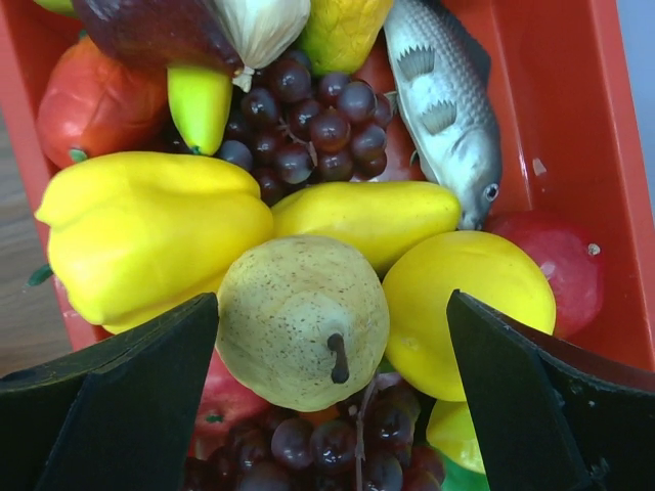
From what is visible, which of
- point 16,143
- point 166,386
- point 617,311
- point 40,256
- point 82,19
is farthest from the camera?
point 40,256

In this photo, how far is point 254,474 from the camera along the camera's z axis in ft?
0.515

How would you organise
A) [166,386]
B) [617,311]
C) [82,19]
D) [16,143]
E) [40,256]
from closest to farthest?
[166,386] → [82,19] → [16,143] → [617,311] → [40,256]

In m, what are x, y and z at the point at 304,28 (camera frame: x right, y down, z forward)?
(-0.016, -0.114, 0.204)

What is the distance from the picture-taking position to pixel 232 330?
14.2cm

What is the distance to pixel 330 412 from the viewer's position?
0.168m

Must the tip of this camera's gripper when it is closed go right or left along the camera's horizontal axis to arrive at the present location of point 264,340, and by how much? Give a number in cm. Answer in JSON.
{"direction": "left", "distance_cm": 2.2}

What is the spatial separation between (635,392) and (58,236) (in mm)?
172

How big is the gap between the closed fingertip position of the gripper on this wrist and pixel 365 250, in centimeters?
5.9

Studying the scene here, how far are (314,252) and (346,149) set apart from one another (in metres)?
0.080

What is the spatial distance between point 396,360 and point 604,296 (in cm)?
12.3

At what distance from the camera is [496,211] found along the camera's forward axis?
27.2 centimetres

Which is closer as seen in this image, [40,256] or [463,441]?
[463,441]

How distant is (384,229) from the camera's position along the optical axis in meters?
0.203

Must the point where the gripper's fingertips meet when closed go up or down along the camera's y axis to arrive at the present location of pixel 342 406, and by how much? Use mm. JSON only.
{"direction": "down", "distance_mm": 46}

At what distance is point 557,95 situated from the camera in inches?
9.02

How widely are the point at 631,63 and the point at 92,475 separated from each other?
1.185ft

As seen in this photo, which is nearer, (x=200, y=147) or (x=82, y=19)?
(x=82, y=19)

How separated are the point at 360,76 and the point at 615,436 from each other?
24.0 centimetres

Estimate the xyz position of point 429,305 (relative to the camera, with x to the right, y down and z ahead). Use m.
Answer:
(0.039, 0.022, 0.166)

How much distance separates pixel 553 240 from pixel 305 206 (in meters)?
0.128

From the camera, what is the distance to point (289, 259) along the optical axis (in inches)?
5.80

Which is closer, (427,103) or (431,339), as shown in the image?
(431,339)

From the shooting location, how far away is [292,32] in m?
0.181

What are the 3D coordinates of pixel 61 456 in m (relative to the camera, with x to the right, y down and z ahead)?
(-0.045, 0.034, 0.065)

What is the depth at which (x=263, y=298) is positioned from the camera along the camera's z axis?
139mm

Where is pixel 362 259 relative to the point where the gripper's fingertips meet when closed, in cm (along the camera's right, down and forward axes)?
(1.2, -1.5, 1.4)
